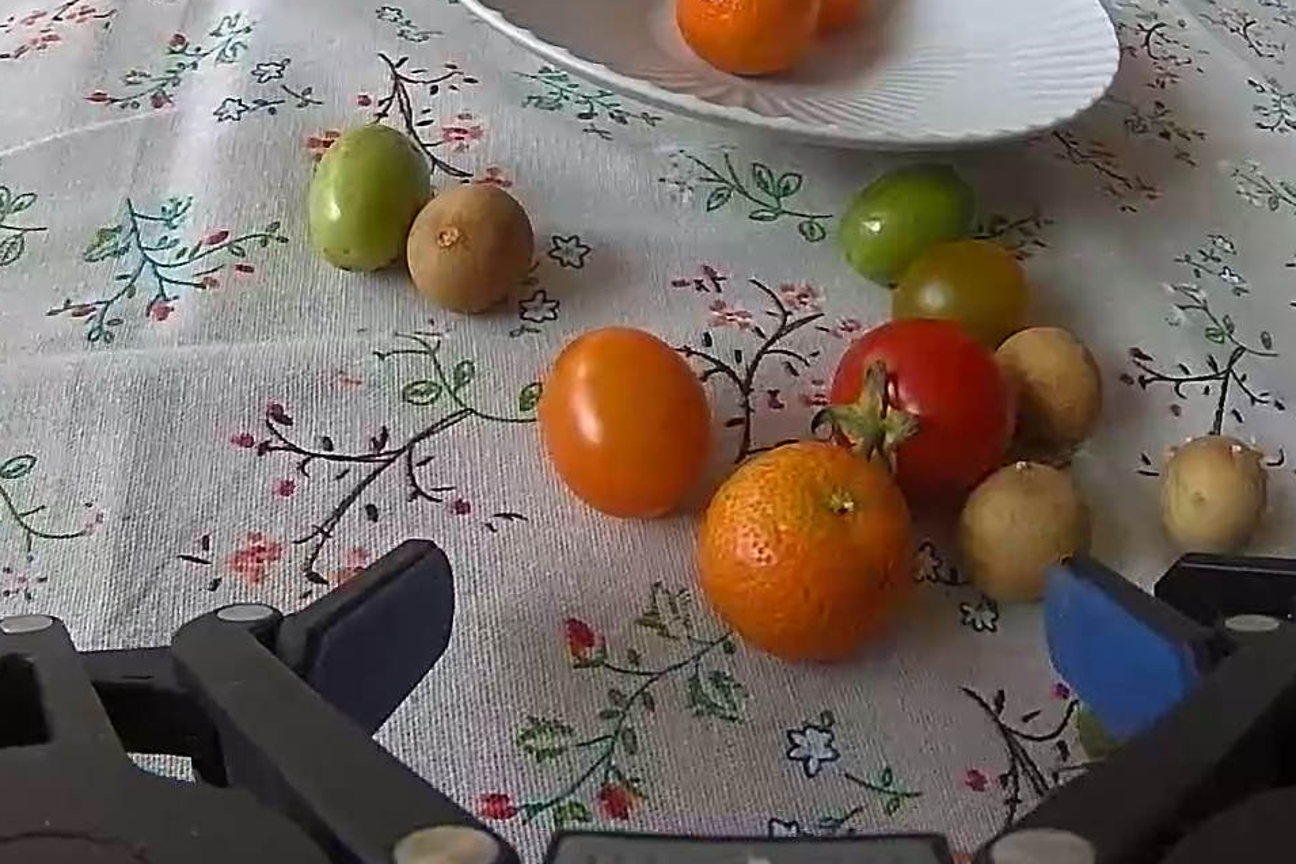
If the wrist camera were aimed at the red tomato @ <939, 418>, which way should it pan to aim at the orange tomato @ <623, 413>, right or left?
Left
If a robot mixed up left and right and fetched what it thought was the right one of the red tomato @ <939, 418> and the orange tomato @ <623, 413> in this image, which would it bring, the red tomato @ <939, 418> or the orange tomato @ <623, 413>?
The orange tomato
